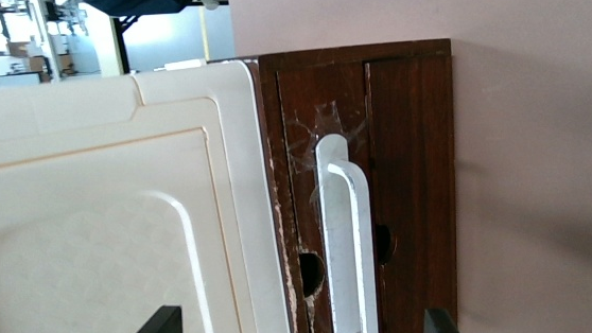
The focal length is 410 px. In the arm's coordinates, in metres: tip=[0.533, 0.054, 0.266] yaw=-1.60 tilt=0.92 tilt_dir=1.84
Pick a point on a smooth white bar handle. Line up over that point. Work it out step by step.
Smooth white bar handle: pixel (343, 185)
Going straight down, the gripper lands at: (588, 139)
Gap right in the picture ≈ -0.116 m
Gap up in the picture ≈ -0.034 m
Picture right, in the arm's axes = (cos(yaw), sin(yaw)) = (cos(-1.60), sin(-1.60)) = (-0.029, -1.000)
Picture up, in the arm's axes = (-sin(yaw), cos(yaw)) = (1.000, -0.029)
Move = gap right · picture right + gap up · picture up = -0.116 · (-0.029, -1.000) + (-0.034) · (1.000, -0.029) = (-0.031, 0.117) m
Goal = tip + move = (0.533, 0.054) + (-0.031, 0.117) = (0.502, 0.171) m
Length of the move = √((-0.031)² + 0.117²) = 0.121 m
Lined up before the move (within 0.02 m)? 0.121 ≥ 0.02, so no
